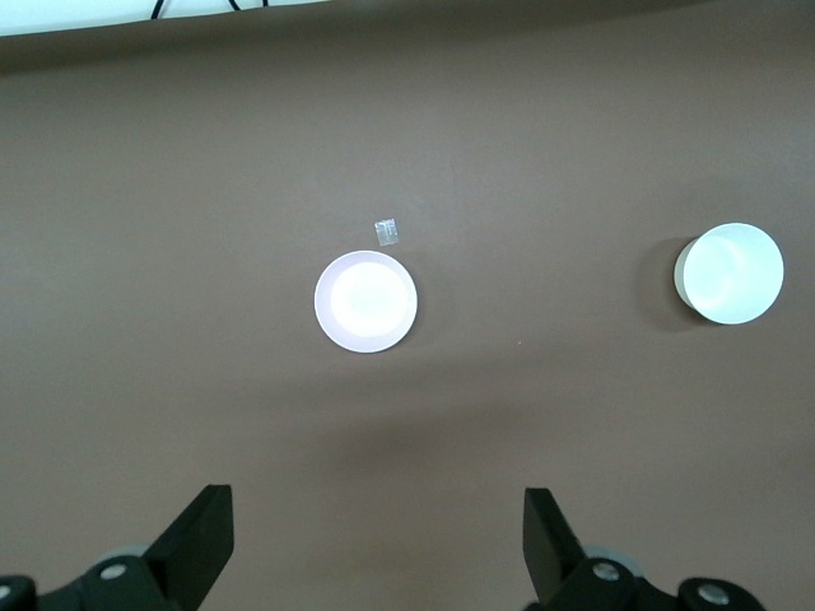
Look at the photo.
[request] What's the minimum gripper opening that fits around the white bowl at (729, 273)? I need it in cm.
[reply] Approx. 12.5 cm
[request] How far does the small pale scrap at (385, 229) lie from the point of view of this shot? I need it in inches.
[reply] Approx. 24.1 in
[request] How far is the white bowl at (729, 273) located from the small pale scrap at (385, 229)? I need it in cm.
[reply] Approx. 43.1 cm
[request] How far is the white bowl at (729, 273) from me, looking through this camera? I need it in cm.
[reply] Approx. 60.9 cm
